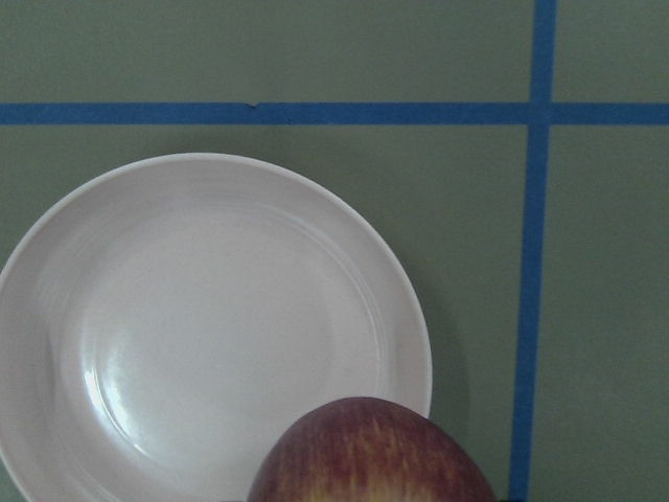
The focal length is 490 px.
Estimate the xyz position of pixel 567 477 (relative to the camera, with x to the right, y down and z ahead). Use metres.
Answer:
(0.117, 0.113, 0.244)

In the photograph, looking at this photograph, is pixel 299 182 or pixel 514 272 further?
pixel 514 272

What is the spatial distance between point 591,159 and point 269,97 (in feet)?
0.501

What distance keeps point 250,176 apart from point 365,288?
0.073 meters

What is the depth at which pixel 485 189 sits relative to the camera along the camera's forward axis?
0.228m

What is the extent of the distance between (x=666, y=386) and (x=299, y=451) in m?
0.192

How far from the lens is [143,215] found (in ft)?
0.731

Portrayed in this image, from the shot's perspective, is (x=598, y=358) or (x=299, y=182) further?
(x=598, y=358)

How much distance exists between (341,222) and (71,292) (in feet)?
0.432

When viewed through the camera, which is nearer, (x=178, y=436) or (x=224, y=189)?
(x=224, y=189)

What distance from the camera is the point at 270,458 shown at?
168 mm

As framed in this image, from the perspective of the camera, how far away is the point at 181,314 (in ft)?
0.759

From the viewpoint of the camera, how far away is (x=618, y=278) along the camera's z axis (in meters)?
0.233

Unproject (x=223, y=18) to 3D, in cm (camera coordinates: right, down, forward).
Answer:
(-5.1, -10.7, 22.1)

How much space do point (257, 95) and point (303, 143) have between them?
0.100ft

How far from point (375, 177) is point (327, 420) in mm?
114

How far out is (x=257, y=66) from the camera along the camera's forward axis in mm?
223

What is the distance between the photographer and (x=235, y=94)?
0.225 m

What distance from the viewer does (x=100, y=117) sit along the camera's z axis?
0.226m

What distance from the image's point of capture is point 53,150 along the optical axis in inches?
8.99

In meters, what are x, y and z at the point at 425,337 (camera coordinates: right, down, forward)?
(0.039, 0.036, 0.209)
